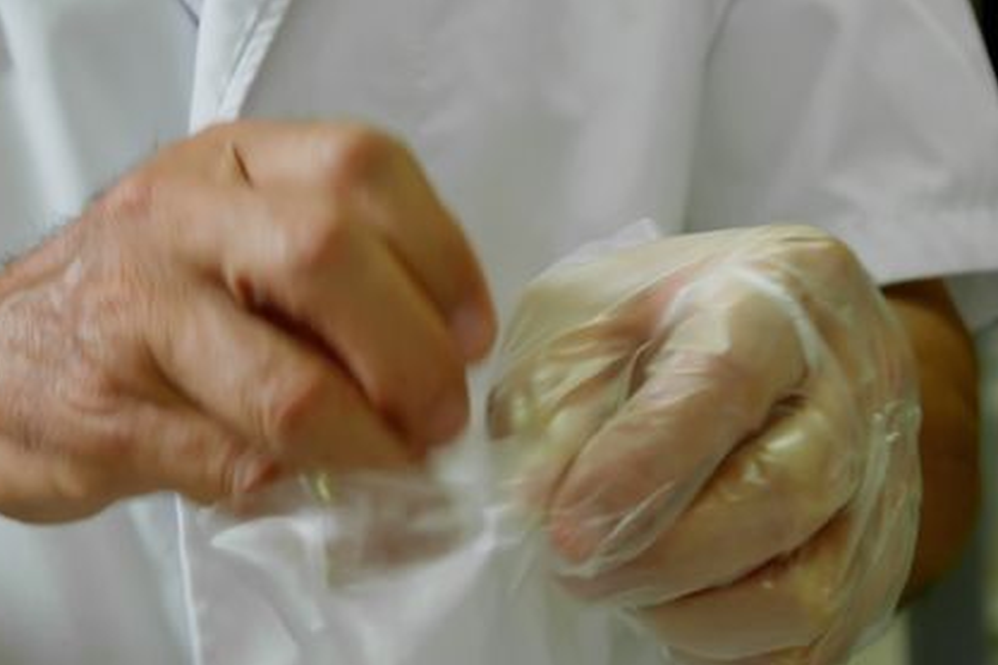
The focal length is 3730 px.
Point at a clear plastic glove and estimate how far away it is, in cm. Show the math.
Pixel: (721, 443)
Edge pixels: (597, 257), (850, 649)
Size in pixels = sqrt((850 - 597)^2 + (649 - 257)^2) = 467 px
Actual size: about 13.0 cm
Depth = focal length * actual size / size in pixels = 3730 * 13.0 / 467 = 103.8 cm
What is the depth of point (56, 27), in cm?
114.6
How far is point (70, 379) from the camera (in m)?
0.938
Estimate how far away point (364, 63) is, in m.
1.192
